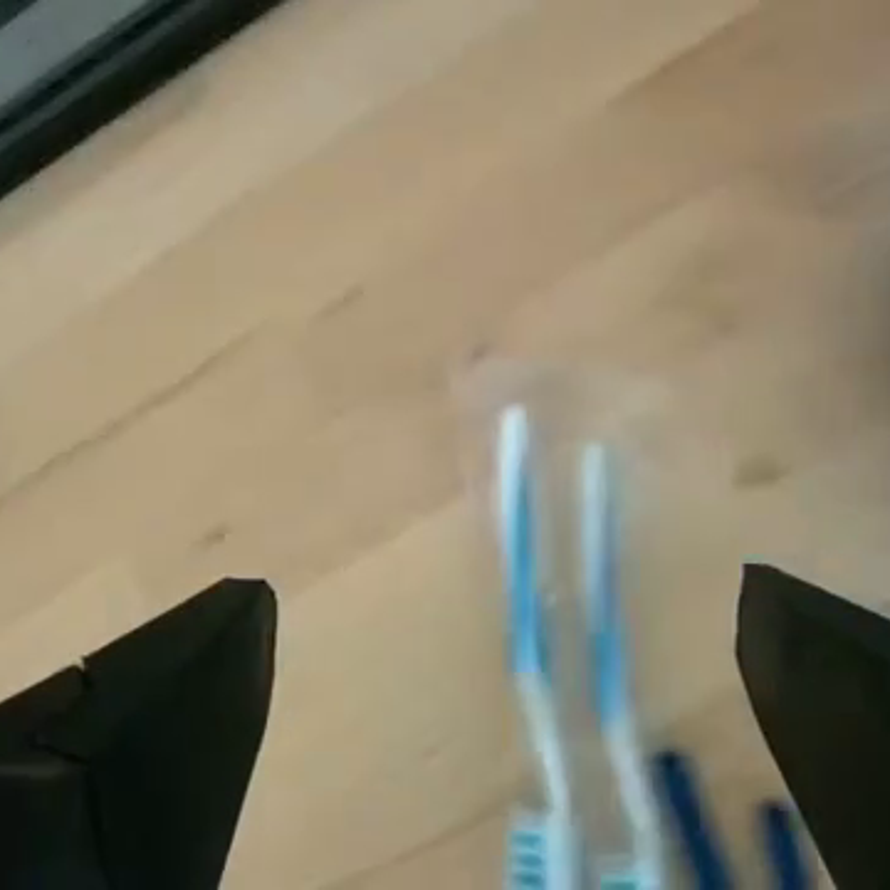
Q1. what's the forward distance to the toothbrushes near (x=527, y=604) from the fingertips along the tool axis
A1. 13.0 cm forward.

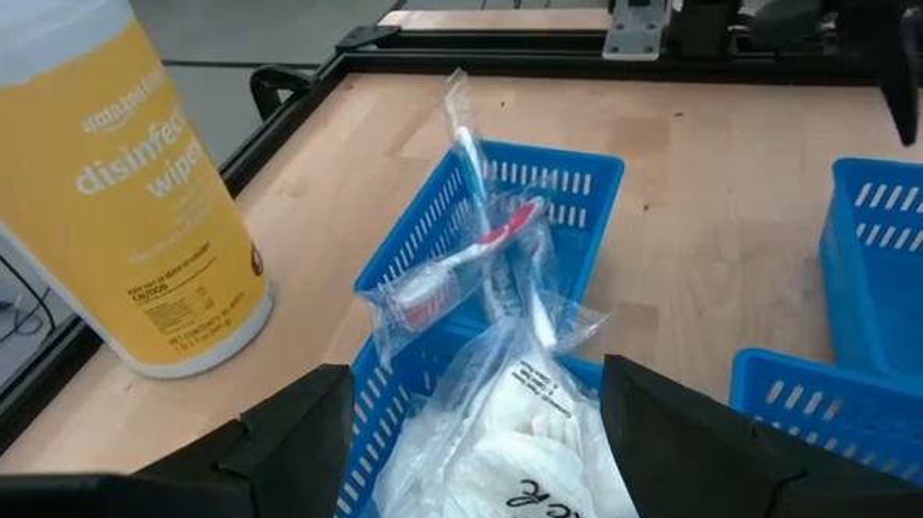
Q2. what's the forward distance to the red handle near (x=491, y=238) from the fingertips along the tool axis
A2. 17.7 cm forward.

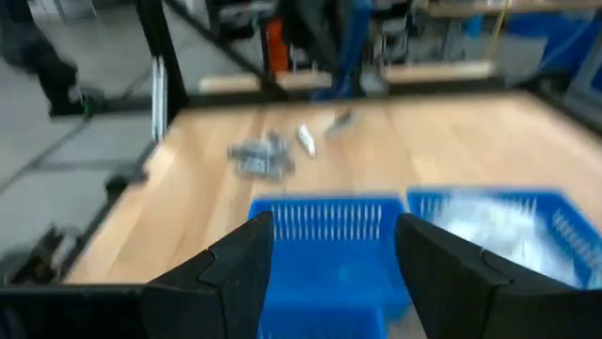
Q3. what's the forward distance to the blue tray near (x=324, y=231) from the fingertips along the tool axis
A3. 19.3 cm forward.

